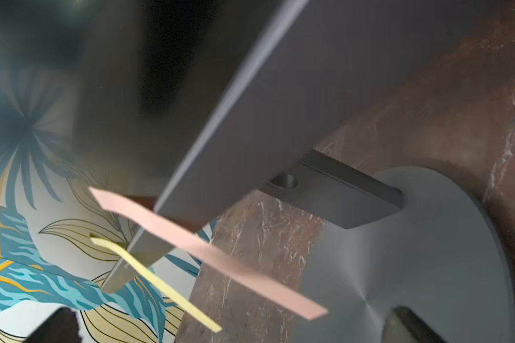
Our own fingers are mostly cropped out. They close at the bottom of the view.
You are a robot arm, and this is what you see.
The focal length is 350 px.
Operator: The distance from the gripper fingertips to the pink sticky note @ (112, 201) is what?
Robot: Estimated at 57 millimetres.
